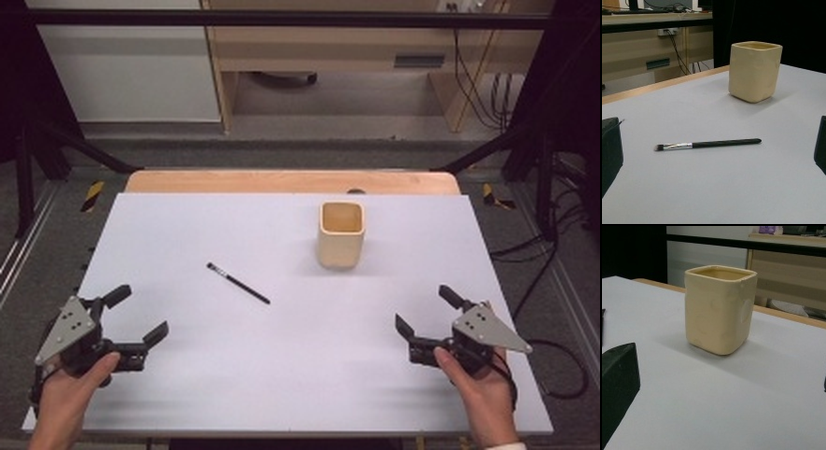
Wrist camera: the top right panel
Find the true width of the cup seen at (754, 71).
[A] 10 centimetres [B] 14 centimetres [C] 7 centimetres
A
Report the point-to-point distance between the cup seen at (754, 71) and the brush seen at (708, 144).
[A] 8 centimetres [B] 12 centimetres [C] 18 centimetres [D] 5 centimetres
C
